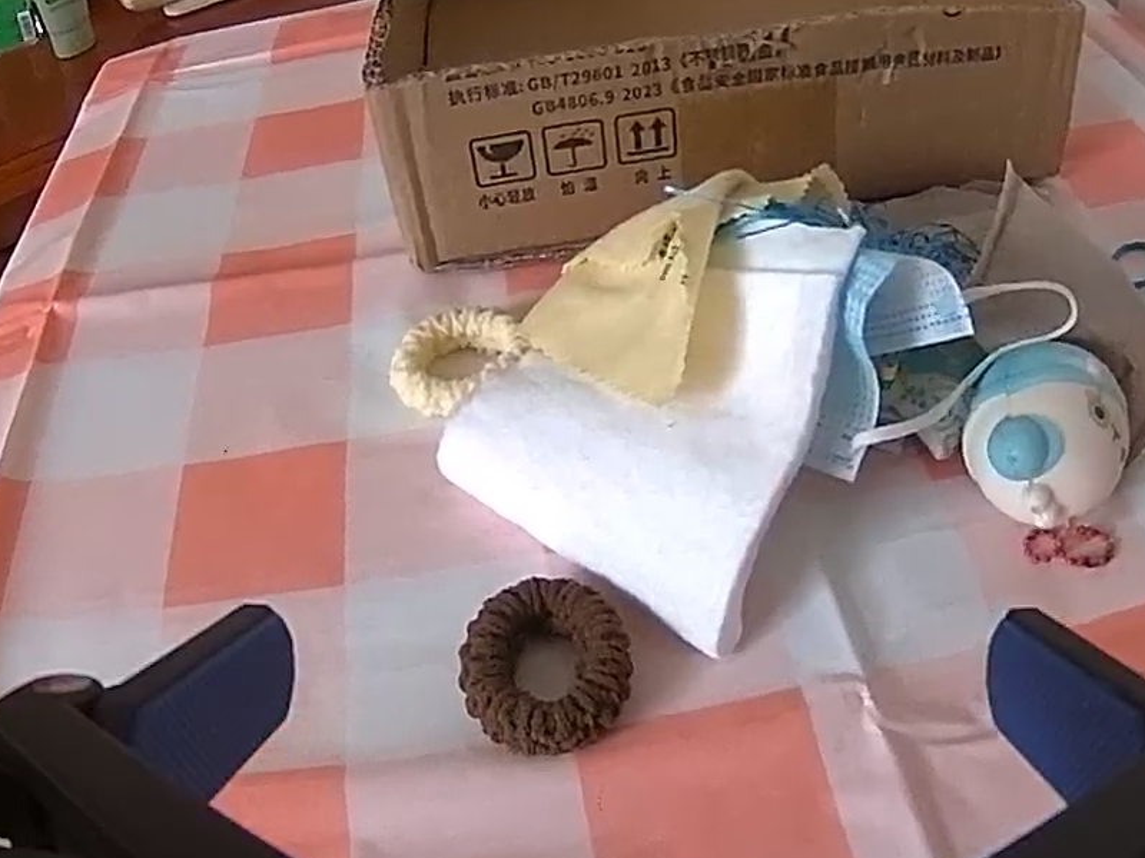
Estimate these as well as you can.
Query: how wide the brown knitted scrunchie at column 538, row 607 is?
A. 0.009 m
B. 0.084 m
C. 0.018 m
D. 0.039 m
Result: D. 0.039 m
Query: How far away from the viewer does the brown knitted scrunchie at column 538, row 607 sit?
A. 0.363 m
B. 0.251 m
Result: B. 0.251 m
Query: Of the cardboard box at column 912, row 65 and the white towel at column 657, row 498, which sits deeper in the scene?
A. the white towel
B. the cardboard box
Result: B. the cardboard box
